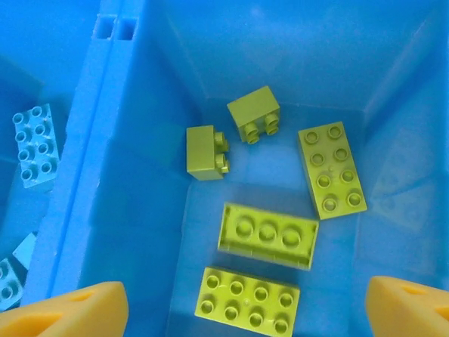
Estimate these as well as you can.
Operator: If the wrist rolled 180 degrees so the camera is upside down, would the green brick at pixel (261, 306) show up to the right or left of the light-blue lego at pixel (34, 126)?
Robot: Left.
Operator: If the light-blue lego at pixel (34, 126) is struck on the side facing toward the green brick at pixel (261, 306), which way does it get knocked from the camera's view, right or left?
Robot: Left.
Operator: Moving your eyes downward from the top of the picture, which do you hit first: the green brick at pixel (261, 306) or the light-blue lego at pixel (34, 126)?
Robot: The light-blue lego.
